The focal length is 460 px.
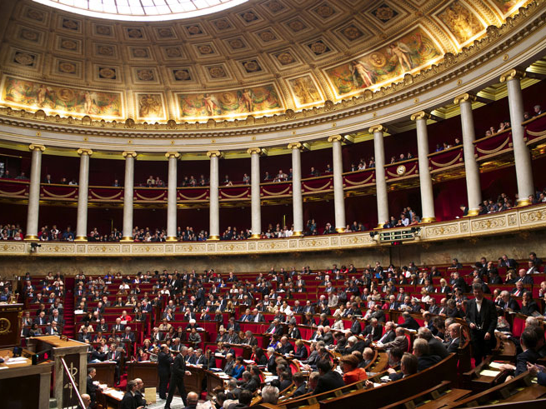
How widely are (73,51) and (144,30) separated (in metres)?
4.60

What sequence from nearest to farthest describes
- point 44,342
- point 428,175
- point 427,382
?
point 427,382 < point 44,342 < point 428,175

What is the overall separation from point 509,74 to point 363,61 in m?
8.49

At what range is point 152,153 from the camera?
30156mm

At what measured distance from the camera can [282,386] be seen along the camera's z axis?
8507mm

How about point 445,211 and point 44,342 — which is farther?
point 445,211

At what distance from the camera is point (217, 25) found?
2578 cm

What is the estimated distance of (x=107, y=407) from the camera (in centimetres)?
1108

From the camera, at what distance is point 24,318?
659 inches

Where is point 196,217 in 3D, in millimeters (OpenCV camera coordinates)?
(-5462, 952, 33184)

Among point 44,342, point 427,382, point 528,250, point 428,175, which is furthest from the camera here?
point 428,175

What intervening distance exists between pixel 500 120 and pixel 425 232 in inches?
283

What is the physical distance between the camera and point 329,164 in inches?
1193

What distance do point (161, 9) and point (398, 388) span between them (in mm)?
25709

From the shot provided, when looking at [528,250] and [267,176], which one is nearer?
[528,250]

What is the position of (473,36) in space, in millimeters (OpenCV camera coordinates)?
(9031, -7568, 20442)

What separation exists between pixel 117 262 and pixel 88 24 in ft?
44.7

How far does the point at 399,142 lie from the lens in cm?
2734

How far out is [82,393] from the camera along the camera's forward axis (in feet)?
26.2

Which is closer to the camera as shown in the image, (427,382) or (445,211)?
(427,382)

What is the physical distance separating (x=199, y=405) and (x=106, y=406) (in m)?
3.98

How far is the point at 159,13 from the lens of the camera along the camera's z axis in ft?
85.0

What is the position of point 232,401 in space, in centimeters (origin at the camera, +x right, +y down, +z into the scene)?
(-61, 295, 692)
